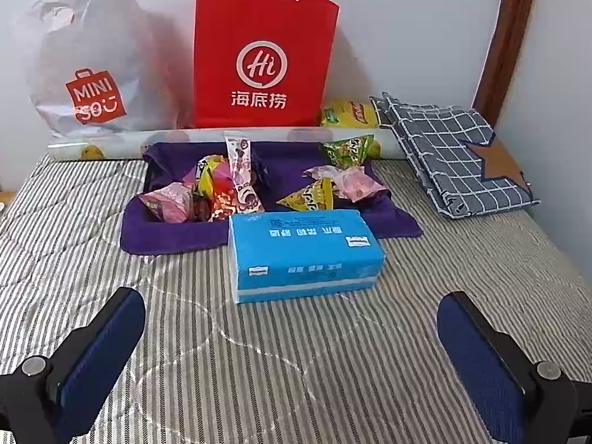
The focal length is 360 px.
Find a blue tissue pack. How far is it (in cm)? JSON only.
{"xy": [282, 256], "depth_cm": 34.4}
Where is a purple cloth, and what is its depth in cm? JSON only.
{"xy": [279, 165], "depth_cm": 58.6}
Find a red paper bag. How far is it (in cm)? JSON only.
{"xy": [263, 47], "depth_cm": 54.7}
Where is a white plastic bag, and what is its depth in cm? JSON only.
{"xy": [87, 47], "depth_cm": 44.0}
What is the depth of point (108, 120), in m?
0.529
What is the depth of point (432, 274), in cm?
42.5
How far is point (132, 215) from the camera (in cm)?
39.1
